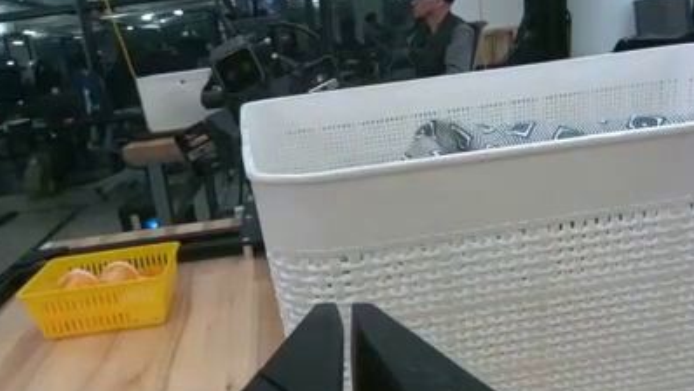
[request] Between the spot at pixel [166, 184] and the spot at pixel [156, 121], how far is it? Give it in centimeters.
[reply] 26.4
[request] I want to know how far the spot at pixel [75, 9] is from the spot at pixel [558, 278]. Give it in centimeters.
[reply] 519.6
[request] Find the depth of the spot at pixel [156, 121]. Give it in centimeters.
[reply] 229.9
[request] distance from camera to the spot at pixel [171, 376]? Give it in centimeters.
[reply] 46.8
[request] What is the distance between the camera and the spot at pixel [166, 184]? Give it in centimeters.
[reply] 228.5
